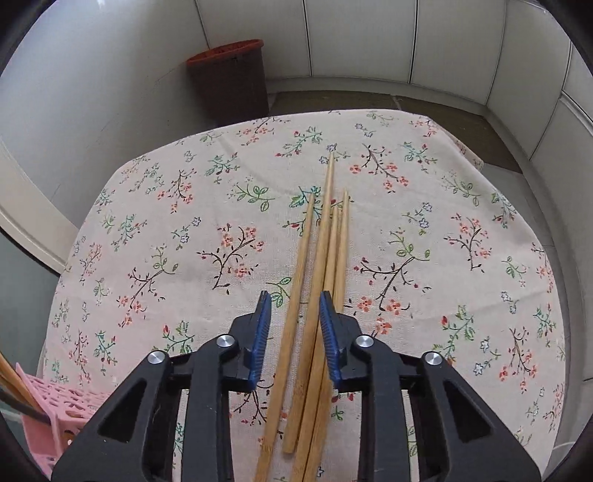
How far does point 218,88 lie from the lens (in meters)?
0.562

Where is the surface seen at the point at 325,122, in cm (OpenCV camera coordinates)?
(3.1, -13.1, 22.3)

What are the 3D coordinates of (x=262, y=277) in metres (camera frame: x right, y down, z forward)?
(-0.024, 0.024, 0.159)

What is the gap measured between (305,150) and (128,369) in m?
0.255

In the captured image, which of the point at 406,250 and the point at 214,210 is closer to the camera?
the point at 406,250

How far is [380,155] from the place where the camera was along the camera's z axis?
198 millimetres

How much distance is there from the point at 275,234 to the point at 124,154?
52.2 centimetres

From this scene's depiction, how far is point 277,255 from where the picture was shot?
0.545ft

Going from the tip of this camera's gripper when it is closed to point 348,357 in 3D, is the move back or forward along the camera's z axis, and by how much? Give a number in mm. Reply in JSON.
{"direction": "back", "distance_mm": 59}

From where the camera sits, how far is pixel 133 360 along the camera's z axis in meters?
0.133

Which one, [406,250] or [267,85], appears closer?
[406,250]

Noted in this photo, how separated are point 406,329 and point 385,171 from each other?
0.447 feet

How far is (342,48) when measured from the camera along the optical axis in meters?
0.607

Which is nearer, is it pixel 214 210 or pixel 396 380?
pixel 396 380

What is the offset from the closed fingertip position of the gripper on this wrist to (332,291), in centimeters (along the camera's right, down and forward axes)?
(2.3, -0.4, 1.5)

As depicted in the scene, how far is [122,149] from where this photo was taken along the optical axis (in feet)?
1.327

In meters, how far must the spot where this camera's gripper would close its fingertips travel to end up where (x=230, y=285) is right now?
0.056

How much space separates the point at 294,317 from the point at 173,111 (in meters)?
0.736

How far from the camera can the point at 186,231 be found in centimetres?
18.6

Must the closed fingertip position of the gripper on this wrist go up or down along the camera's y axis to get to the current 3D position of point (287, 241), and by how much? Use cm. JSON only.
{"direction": "up", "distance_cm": 3.6}

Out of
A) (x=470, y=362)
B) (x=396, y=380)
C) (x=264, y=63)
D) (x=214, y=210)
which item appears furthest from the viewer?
(x=264, y=63)

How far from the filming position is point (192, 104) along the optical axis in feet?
2.111

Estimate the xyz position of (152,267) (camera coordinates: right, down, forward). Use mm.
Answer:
(-128, 21, 174)

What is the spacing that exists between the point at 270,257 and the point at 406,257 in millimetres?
100

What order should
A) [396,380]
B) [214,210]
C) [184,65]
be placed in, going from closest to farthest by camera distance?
[396,380]
[214,210]
[184,65]

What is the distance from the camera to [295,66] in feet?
2.312

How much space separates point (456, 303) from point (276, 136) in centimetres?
22.6
